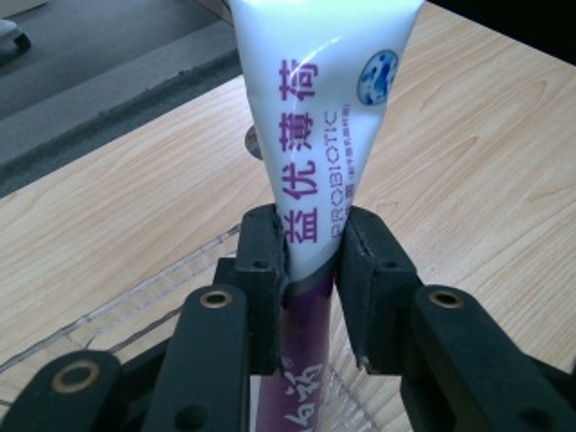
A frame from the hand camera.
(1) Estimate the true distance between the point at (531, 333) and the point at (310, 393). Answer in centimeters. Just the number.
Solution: 16.7
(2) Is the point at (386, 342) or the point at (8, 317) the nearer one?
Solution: point at (386, 342)
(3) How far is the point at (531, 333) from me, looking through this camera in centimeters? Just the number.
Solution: 21.2
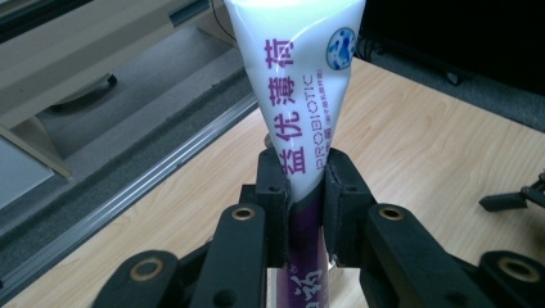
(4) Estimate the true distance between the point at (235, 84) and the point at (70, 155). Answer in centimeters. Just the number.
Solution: 88.8
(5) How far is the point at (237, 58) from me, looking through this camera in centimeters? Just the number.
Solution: 160.7
